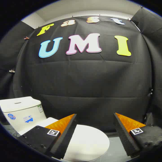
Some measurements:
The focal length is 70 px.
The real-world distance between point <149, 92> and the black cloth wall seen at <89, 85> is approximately 67.5 cm.
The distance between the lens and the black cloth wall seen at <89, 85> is 66.7 cm.
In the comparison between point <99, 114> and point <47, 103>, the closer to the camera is point <99, 114>.
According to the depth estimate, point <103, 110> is 63.1 cm from the camera.
